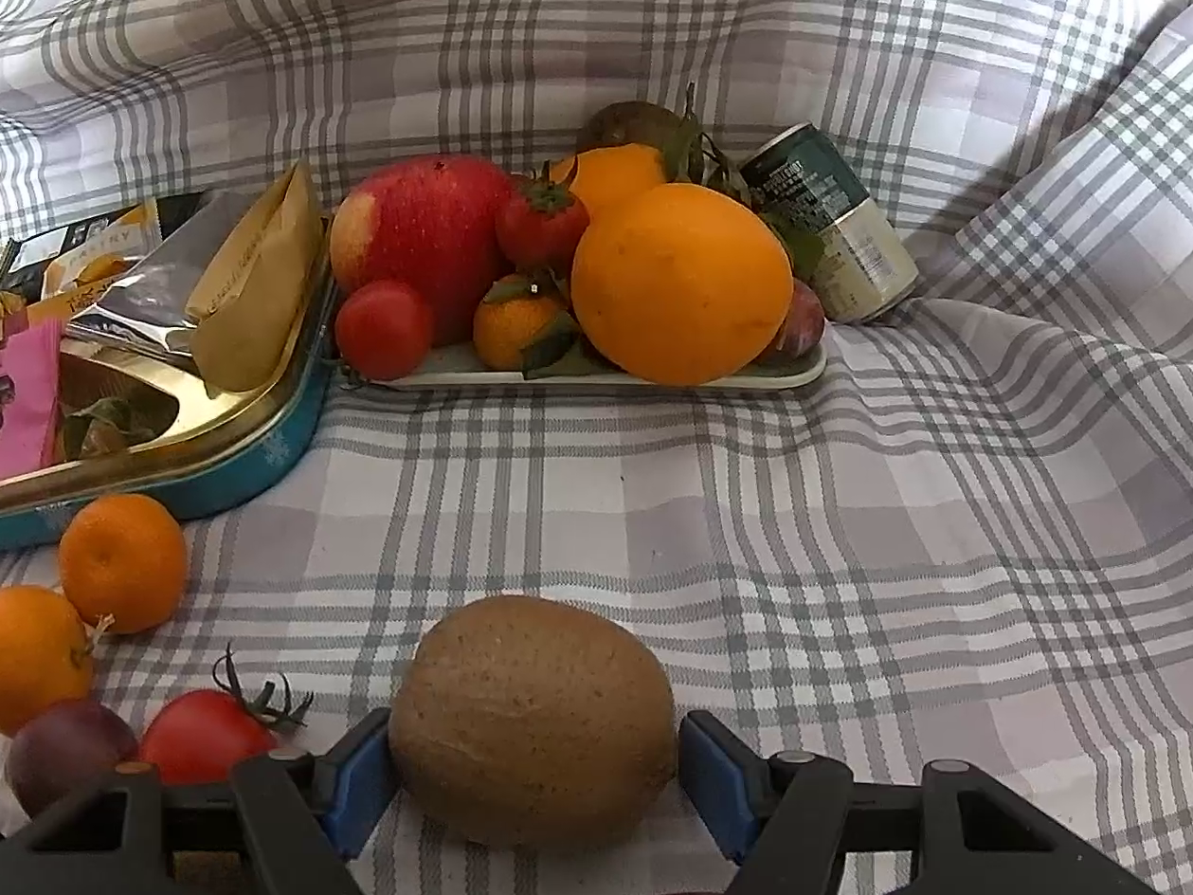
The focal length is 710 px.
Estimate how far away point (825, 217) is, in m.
0.277
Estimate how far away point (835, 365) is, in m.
0.251
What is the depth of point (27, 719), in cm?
15.0
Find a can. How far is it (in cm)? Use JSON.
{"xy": [796, 178], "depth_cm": 27.6}
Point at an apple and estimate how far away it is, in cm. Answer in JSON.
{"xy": [417, 225], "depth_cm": 22.3}
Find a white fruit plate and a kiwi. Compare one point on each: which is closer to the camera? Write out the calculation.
White fruit plate: at (448, 366), depth ≈ 24.8 cm
Kiwi: at (533, 713), depth ≈ 12.9 cm
Depths: 12.9 < 24.8
Answer: kiwi
